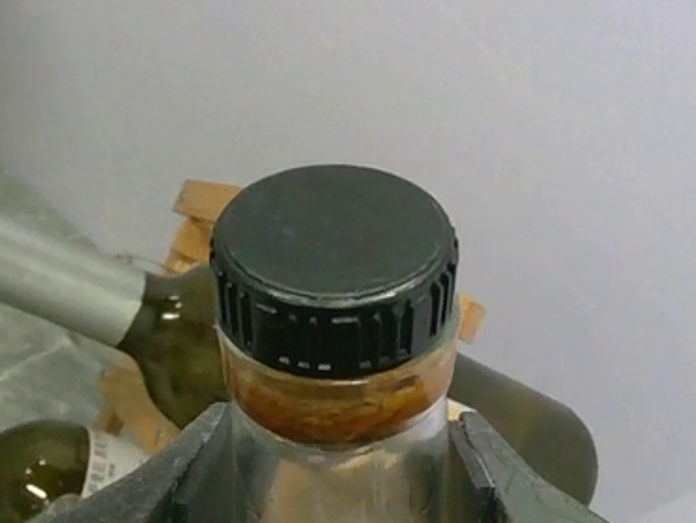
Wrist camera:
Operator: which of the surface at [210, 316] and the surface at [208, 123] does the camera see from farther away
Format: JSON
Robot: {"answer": "surface at [208, 123]"}
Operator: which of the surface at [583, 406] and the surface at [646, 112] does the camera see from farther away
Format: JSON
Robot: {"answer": "surface at [583, 406]"}
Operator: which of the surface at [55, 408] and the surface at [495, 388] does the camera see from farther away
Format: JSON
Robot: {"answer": "surface at [55, 408]"}
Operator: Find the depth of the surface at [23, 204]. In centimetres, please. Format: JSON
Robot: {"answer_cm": 58.5}
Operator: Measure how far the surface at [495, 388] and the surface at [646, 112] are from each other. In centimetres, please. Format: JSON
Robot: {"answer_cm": 22.3}
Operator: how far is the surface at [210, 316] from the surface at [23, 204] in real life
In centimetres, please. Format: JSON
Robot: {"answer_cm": 35.2}
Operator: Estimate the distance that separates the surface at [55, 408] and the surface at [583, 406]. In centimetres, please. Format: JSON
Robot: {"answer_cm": 35.7}
